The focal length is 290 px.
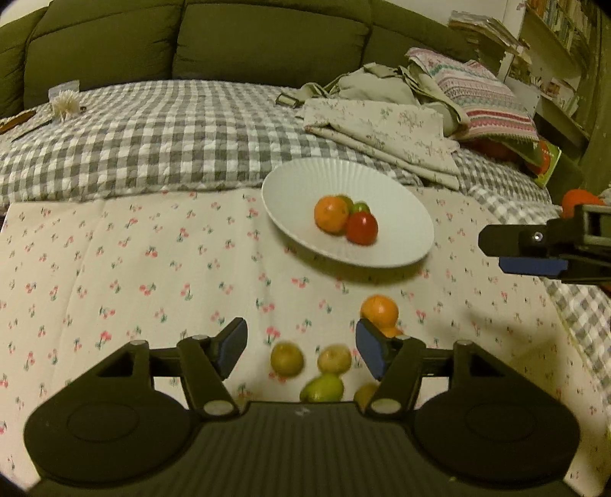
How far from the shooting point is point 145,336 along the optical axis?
0.681 ft

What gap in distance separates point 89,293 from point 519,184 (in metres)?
0.872

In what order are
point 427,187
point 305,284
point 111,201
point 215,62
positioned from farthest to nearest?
point 215,62 > point 427,187 > point 111,201 > point 305,284

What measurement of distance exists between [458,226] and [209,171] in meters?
0.373

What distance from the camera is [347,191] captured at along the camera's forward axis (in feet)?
1.276

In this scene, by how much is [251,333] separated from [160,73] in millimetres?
810

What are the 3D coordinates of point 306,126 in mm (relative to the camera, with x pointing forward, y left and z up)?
(409, -7, 202)

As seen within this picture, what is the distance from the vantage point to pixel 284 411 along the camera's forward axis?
0.199 feet

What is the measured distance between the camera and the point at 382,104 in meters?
0.539

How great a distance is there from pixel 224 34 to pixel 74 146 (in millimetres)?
588

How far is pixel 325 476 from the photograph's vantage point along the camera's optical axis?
0.039m

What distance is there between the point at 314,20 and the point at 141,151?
68.9cm

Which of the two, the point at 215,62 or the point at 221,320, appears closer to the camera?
the point at 221,320

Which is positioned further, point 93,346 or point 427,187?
point 427,187

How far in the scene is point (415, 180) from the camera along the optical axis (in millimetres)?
434

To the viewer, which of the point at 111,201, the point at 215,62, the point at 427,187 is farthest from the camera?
the point at 215,62

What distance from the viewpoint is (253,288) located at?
0.858 ft

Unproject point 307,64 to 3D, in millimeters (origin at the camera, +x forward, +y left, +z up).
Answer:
(688, -18, 556)

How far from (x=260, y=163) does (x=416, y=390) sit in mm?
355

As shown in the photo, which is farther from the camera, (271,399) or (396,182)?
(396,182)

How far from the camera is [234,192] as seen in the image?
1.173 feet

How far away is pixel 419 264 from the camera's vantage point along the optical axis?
0.330 m

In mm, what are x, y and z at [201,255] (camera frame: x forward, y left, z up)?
(279, 102, 1)
